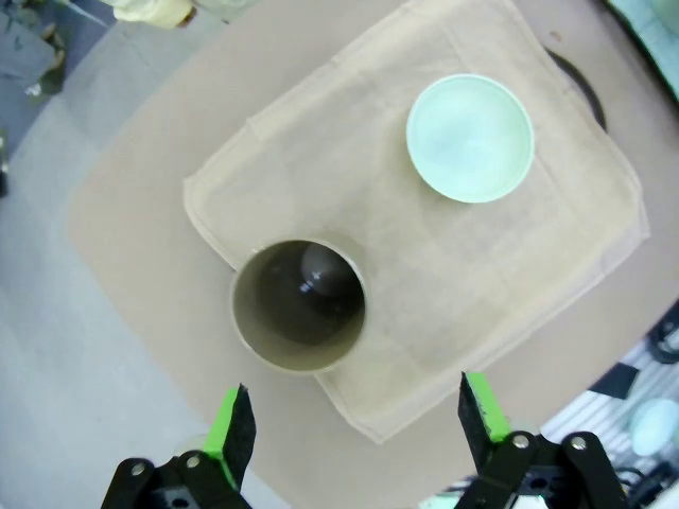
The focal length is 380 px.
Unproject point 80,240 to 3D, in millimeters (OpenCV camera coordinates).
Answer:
(-327, -28, 411)

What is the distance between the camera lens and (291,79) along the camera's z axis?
0.366 metres

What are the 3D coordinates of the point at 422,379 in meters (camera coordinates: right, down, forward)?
(0.086, 0.120, 0.376)

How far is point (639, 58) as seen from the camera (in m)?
0.321

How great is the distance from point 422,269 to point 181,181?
0.271m

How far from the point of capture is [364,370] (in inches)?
15.51

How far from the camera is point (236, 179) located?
1.187ft

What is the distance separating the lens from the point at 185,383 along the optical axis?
1.367 ft

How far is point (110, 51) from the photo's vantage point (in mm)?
1248

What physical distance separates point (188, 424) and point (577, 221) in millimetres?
1481

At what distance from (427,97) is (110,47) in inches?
62.83

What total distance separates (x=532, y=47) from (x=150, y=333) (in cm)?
53.0

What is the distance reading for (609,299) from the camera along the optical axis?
367 mm

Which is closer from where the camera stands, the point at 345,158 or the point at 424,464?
the point at 345,158

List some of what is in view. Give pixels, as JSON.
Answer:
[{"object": "tan cup", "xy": [299, 306]}]

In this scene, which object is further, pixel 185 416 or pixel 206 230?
pixel 185 416

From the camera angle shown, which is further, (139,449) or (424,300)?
(139,449)

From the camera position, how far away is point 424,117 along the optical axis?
1.049ft
